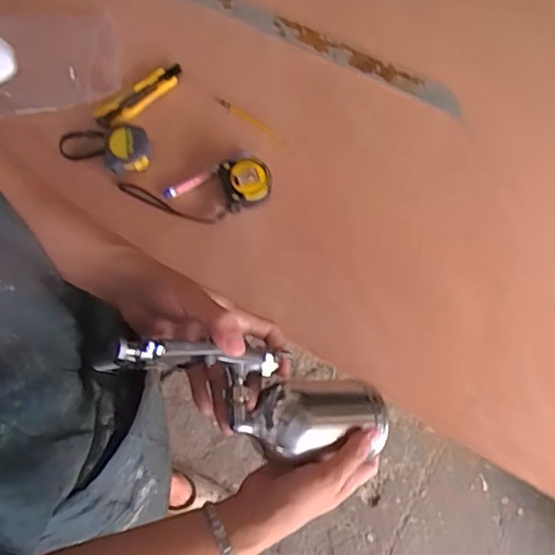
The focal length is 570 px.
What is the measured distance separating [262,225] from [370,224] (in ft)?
0.489

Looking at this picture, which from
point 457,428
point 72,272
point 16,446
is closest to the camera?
point 16,446

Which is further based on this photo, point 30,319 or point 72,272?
point 72,272

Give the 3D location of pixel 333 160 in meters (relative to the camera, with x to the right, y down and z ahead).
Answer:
(0.081, -0.167, 0.809)

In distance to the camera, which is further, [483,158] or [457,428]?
[483,158]

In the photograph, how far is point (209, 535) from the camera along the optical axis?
452mm

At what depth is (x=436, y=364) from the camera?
0.735 m

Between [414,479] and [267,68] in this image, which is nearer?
[267,68]

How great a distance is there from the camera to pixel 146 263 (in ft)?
1.542

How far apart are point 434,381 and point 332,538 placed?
2.672 ft

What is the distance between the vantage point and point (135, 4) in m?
0.874

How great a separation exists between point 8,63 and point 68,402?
0.881ft

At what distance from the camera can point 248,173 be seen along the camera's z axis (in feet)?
2.489

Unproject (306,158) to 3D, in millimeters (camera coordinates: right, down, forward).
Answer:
(42, -170, 809)

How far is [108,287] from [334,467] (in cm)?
24.1

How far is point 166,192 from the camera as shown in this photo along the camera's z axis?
780mm

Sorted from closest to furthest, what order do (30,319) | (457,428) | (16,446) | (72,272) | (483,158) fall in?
1. (16,446)
2. (30,319)
3. (72,272)
4. (457,428)
5. (483,158)

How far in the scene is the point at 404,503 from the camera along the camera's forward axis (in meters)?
1.384

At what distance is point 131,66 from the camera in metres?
0.843

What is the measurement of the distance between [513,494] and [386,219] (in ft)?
3.197

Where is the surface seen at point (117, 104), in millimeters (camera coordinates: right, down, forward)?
(-230, -248, 812)

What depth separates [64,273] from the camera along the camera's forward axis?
19.15 inches

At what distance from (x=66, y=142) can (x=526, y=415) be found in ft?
2.338
